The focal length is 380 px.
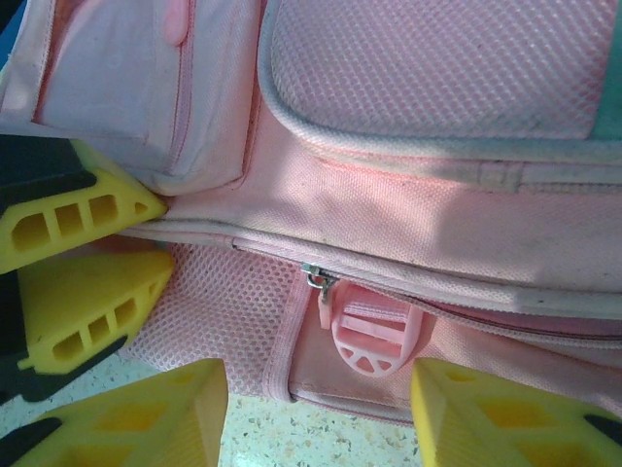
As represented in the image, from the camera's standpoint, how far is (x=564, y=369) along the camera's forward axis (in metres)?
0.113

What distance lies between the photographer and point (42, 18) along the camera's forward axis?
0.630 feet

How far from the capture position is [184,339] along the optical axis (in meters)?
0.156

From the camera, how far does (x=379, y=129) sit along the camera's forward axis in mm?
98

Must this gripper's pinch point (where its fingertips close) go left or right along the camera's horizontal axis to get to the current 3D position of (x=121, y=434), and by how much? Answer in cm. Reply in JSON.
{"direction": "left", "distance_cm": 3.2}

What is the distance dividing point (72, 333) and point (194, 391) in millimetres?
85

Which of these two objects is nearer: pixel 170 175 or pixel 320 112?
pixel 320 112

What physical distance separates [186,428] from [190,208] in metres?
0.095

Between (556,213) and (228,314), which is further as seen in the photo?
(228,314)

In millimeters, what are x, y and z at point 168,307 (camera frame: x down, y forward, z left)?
(30, 163, 62)

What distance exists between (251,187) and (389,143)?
60 millimetres

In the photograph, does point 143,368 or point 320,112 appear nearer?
point 320,112

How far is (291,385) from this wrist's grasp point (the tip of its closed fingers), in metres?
0.056

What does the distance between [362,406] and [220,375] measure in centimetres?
7.1

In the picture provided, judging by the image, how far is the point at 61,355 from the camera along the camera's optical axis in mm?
133

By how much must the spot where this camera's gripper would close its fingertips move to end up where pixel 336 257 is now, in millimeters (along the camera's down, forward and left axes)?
(-29, 23, -6)

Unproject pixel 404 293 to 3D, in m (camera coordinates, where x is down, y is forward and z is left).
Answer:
(0.017, 0.113, -0.027)

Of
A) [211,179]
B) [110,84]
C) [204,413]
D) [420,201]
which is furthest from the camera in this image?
[110,84]

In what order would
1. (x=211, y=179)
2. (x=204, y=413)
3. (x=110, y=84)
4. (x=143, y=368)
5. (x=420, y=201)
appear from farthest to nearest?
(x=143, y=368), (x=110, y=84), (x=211, y=179), (x=420, y=201), (x=204, y=413)

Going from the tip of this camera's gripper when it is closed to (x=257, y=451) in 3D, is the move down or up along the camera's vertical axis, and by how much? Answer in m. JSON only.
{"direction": "down", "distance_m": 0.069}

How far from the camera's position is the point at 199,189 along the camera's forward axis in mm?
143

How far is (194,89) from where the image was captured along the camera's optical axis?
0.472 ft

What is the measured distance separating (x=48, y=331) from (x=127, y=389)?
7.5 cm

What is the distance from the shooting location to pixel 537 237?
3.62 inches

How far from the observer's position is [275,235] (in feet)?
0.418

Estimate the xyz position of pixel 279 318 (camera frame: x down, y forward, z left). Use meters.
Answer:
(0.031, 0.147, 0.013)

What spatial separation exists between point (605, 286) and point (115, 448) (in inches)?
4.13
